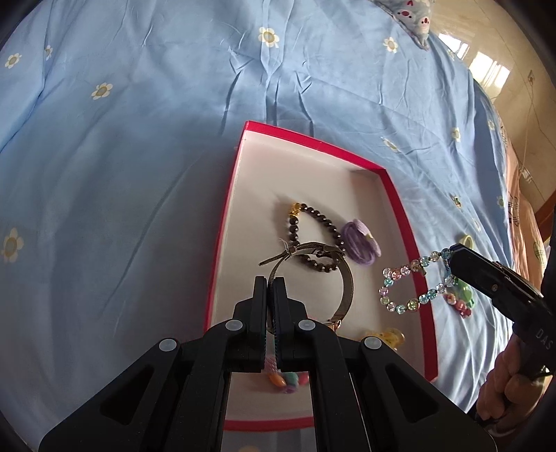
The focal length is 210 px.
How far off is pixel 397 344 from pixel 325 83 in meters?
0.446

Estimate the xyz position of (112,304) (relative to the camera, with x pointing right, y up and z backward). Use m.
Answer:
(-0.112, -0.054, -0.117)

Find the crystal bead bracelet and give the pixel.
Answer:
(407, 289)

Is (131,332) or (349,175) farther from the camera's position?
(349,175)

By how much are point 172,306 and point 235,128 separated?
249mm

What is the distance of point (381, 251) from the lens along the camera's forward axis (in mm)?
217

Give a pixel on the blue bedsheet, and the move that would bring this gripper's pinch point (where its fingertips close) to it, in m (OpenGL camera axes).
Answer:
(139,139), offset (-0.160, 0.146, -0.085)

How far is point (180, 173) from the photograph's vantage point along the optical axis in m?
0.193

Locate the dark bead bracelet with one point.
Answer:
(313,226)

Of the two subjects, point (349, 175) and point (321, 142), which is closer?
point (321, 142)

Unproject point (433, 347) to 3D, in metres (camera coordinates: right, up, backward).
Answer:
(0.165, -0.118, -0.141)

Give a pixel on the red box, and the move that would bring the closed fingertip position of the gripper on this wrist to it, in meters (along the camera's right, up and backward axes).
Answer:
[407,223], offset (0.170, 0.042, -0.093)

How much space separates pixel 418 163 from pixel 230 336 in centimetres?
50.0

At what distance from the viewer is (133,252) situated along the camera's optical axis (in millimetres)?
140

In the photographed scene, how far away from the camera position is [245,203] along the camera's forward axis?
0.648 feet

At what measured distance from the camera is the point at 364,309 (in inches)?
6.79

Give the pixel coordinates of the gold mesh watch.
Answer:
(344, 278)

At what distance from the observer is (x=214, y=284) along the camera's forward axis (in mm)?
138

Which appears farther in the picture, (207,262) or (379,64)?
(379,64)

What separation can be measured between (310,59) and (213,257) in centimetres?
41.6

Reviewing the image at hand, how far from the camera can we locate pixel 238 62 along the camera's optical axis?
301mm

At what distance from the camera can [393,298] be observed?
187 millimetres
